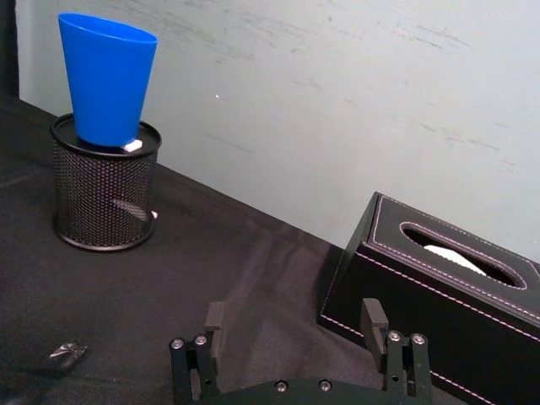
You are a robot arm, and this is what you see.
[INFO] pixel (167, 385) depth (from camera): 8.5 inches.
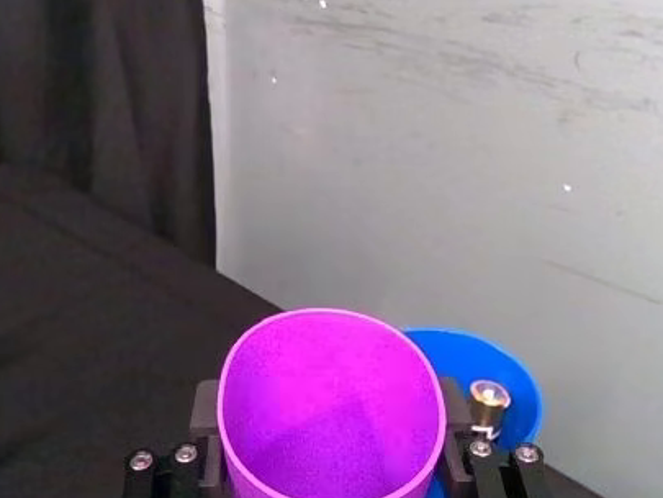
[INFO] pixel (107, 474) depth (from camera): 16.0 inches.
